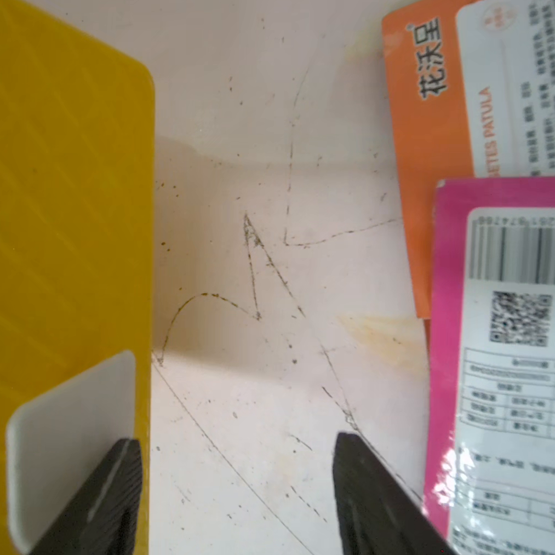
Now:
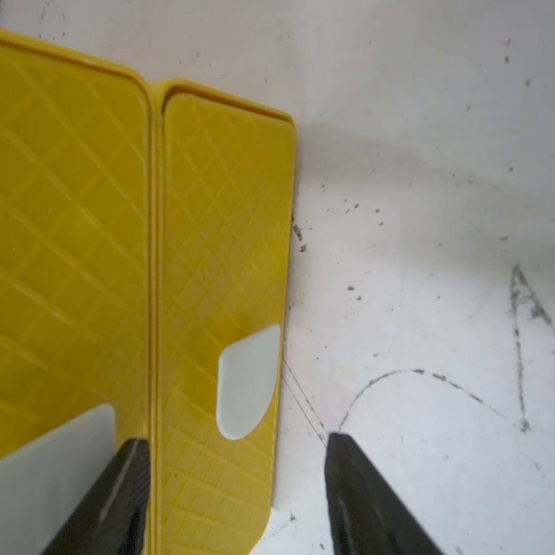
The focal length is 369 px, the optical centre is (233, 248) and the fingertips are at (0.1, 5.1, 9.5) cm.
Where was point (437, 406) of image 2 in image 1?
[216, 316]
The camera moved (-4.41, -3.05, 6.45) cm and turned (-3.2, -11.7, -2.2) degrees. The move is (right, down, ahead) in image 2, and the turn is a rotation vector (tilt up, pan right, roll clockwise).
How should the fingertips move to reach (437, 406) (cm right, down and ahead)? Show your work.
Match in image 1: (216, 316)
Lens distortion: small
Without the rotation = (216, 316) rotated by (3.2, 11.7, 2.2) degrees = (289, 296)
Disparity in x = 289 - 437 = -148 px
Pixels from centre = 289 - 233 = 56 px
Depth = (focal length × move right - pixels from centre × move ahead) / disparity = (369 × (-4.41) - 56 × 6.45) / (-148) = (-1627.29 - 361.2) / (-148) = -1988.49 / (-148) = 13.4 cm
Right of the camera ≈ 7.4 cm
Down from the camera ≈ 5.4 cm
Offset = (right, down, depth) - fingertips = (7.4, 5.4, 13.4) - (0.1, 5.1, 9.5) = (7.3, 0.3, 3.9) cm
Between the fingers? no
